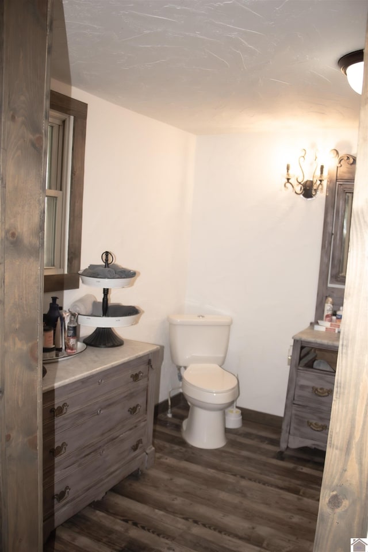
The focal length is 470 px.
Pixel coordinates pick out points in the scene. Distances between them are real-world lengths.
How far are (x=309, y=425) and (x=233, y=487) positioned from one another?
707mm

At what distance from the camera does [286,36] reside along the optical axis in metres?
1.86

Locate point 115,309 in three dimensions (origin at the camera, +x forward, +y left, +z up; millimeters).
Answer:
(2883, 425, -208)

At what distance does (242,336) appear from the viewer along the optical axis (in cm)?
395

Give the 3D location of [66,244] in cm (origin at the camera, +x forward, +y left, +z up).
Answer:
(286, 72, 20)

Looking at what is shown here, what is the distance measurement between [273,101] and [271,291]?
1571mm

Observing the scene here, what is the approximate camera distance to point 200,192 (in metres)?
4.07

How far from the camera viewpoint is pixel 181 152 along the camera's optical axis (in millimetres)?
3879

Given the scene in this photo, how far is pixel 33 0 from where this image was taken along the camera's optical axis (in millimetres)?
1486

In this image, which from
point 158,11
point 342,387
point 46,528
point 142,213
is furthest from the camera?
point 142,213

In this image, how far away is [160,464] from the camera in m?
3.05

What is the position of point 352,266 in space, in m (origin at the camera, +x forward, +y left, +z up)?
(1.32, -0.48, 0.03)

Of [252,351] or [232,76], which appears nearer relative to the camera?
[232,76]

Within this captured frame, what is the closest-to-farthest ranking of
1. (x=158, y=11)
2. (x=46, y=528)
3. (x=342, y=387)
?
(x=342, y=387), (x=158, y=11), (x=46, y=528)

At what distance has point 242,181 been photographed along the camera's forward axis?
12.7 feet

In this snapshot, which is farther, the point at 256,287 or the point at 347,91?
the point at 256,287

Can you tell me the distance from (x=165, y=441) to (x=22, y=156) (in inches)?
98.3

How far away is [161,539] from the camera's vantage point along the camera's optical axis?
7.63ft

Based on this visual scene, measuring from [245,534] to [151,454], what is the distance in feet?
2.64

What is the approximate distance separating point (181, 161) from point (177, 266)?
35.0 inches

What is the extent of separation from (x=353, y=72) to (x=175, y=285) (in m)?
2.35

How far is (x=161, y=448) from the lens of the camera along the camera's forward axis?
129 inches

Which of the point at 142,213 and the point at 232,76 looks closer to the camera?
the point at 232,76
